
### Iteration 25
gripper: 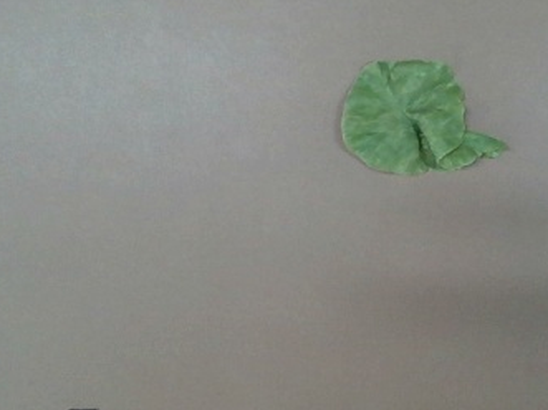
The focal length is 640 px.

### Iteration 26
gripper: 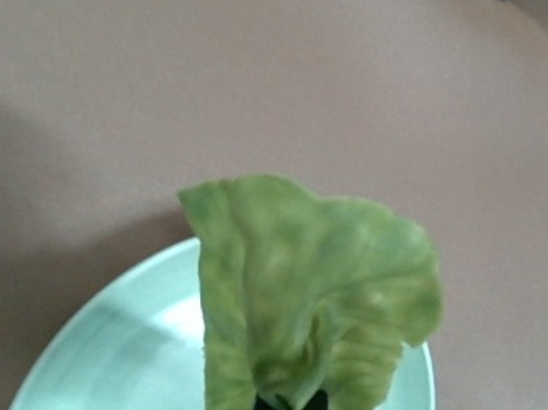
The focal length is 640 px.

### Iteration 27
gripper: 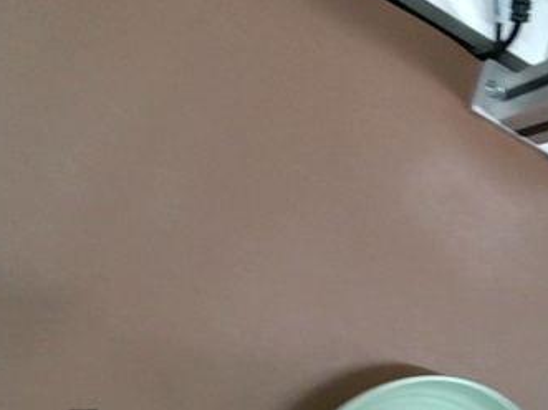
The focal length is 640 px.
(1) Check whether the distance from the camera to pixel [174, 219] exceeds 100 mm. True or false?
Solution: true
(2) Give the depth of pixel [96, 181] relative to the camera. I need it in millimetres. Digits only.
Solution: 348
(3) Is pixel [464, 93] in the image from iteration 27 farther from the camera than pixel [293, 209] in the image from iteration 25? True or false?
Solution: false
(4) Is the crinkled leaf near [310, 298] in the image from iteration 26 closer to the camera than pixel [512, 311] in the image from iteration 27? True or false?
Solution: true
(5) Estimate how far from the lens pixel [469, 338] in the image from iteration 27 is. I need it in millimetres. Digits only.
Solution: 402
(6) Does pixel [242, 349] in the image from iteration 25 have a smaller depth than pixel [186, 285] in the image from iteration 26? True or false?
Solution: false
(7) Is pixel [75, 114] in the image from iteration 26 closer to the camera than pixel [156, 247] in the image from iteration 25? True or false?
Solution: true
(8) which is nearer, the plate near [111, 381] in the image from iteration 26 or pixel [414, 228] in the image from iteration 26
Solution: pixel [414, 228] in the image from iteration 26
